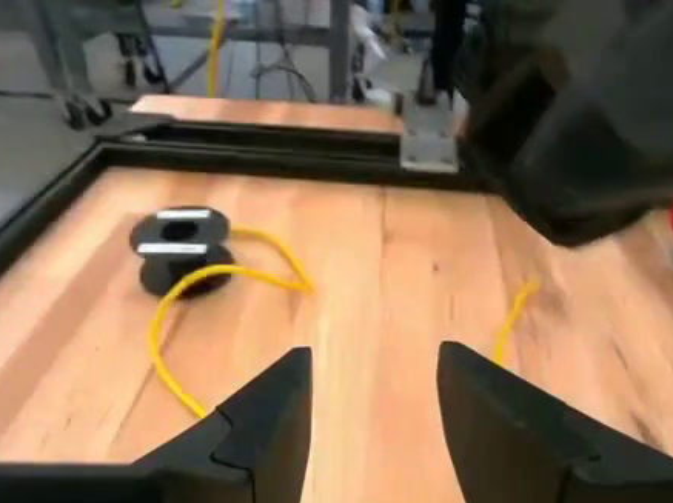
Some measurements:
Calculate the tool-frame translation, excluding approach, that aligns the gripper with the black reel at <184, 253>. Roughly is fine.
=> Left 11 cm, down 4 cm
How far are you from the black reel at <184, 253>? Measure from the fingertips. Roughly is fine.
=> Approx. 24 cm
